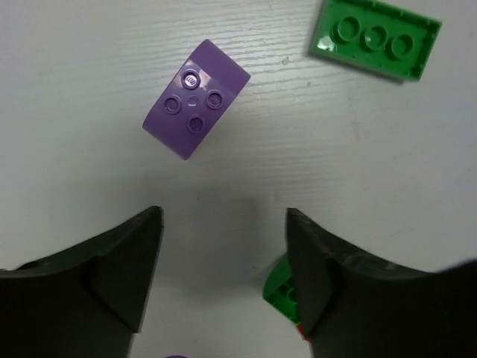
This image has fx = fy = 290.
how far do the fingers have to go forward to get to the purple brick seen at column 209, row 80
6 cm.
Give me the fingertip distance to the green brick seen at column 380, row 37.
13 cm.
